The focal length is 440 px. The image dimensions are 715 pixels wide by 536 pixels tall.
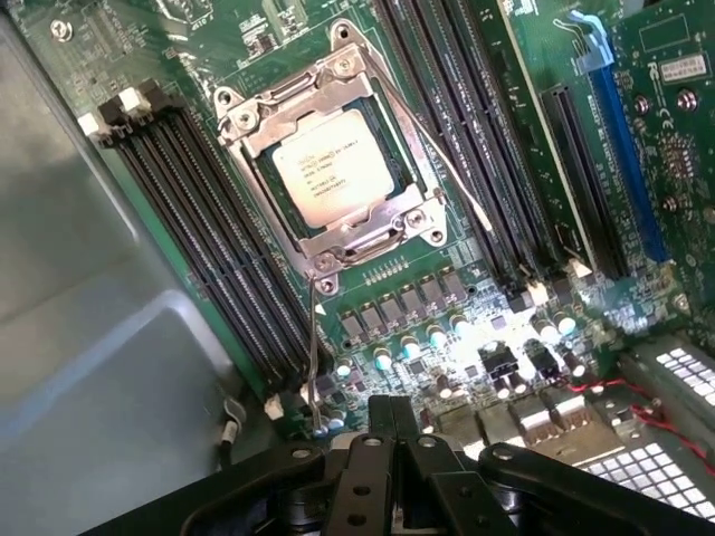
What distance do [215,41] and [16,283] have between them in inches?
4.68

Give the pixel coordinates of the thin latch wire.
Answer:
[453, 168]

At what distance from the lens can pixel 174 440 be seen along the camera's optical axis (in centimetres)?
17.0

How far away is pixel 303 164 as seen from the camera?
187mm

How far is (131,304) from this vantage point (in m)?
0.178

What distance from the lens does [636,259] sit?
206 mm

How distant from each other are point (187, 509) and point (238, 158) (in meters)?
0.150

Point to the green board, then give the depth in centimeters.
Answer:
(202, 34), 18.0 centimeters

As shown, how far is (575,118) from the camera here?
6.98 inches

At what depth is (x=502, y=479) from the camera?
9.4 centimetres

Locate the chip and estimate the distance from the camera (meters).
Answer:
(332,180), 0.189 meters

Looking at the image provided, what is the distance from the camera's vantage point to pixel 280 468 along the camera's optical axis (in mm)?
93

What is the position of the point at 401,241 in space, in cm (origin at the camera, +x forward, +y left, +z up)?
(19.9, -2.0, 1.4)

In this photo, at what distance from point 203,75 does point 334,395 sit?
0.165 metres

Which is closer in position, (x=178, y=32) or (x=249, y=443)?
(x=178, y=32)

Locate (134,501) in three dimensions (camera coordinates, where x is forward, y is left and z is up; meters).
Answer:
(0.138, 0.071, -0.073)

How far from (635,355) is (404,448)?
0.542 feet

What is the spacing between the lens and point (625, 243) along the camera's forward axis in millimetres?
204

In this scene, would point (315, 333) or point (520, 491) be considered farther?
point (315, 333)

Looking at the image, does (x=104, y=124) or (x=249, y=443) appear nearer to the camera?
(x=104, y=124)
